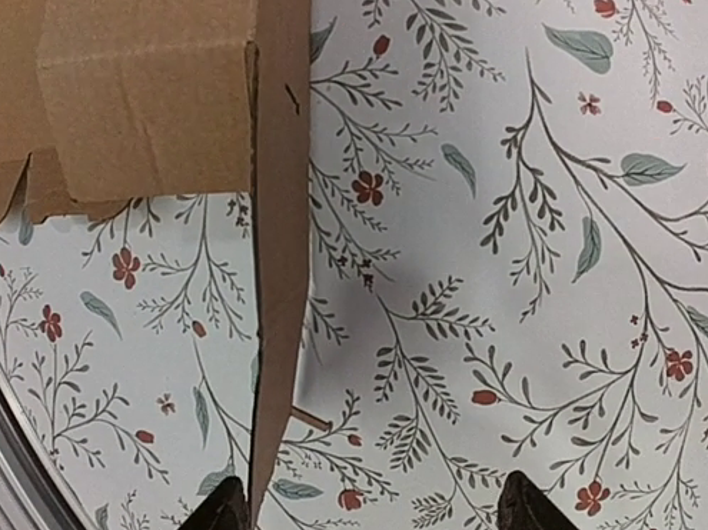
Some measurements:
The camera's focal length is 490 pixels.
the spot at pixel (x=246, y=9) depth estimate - 9.9 centimeters.
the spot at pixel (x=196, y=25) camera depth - 9.9 centimeters.
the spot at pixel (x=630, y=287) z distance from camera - 18.8 centimeters.
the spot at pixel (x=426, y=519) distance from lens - 20.9 centimeters.
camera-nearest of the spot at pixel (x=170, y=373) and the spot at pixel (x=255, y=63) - The spot at pixel (x=255, y=63).
